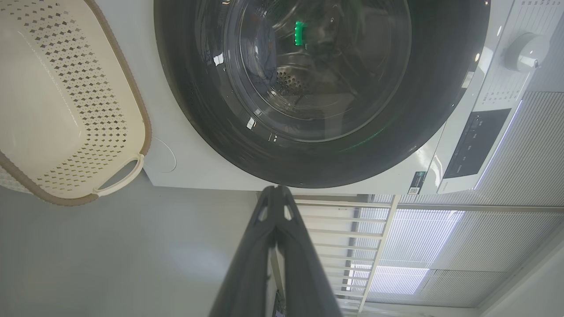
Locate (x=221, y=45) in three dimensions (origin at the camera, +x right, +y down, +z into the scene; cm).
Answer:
(-9.7, -17.4, 33.9)

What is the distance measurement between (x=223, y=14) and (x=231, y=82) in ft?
0.339

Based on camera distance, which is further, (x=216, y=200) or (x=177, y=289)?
(x=216, y=200)

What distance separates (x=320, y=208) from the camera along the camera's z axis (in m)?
1.620

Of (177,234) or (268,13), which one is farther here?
(177,234)

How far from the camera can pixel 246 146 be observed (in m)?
0.404

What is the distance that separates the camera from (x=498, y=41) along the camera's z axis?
0.288 meters

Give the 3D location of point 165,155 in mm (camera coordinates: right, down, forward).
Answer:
(-270, 4, 488)

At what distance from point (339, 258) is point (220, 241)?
4.005ft

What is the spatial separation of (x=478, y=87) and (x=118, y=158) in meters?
0.627

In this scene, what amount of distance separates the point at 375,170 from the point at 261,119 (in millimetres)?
231

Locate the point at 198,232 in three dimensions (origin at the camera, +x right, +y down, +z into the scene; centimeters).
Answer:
(-32.8, 30.8, 83.0)

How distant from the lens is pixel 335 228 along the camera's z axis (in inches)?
66.29

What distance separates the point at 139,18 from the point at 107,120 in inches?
7.81

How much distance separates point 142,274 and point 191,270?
0.843 ft

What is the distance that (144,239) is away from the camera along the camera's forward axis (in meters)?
0.557

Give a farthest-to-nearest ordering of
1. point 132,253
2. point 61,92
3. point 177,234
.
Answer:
point 177,234, point 132,253, point 61,92

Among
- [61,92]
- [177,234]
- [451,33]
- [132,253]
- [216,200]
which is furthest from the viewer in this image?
[216,200]

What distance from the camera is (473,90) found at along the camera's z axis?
1.083 feet

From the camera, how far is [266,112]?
1.356 ft

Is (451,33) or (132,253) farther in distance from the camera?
(132,253)

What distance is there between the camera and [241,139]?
1.307 ft

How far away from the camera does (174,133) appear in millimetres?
449
